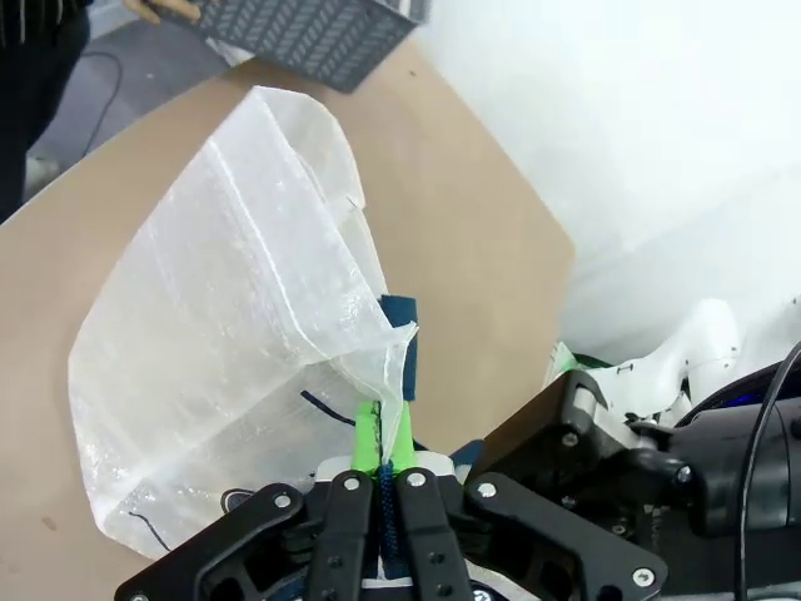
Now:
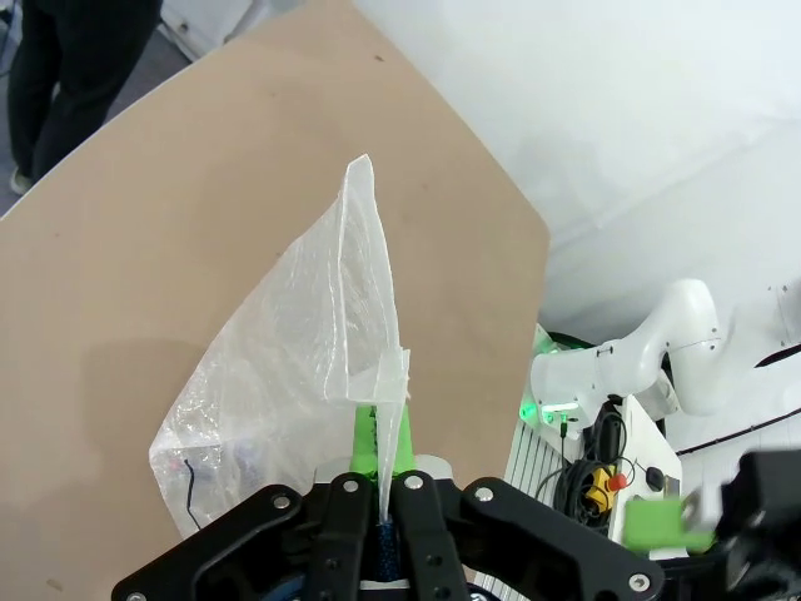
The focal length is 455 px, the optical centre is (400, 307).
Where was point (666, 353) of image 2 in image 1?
[685, 372]
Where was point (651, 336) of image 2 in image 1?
[671, 354]
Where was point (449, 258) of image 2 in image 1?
[470, 264]
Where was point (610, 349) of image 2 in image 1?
[630, 367]
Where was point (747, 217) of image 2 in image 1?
[774, 243]
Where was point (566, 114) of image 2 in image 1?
[596, 137]
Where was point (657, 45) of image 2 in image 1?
[684, 68]
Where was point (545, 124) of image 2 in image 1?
[575, 147]
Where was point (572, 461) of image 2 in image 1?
hidden
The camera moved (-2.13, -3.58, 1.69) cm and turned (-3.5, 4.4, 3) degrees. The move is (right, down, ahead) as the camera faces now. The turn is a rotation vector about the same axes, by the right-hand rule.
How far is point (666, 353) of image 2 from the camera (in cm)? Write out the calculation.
Same point in image 1: (685, 372)
Lens distortion: too large to triangulate
Depth ≈ 70.3 cm
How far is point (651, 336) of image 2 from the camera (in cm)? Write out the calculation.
Same point in image 1: (671, 354)
Lens distortion: too large to triangulate
Depth ≈ 70.6 cm
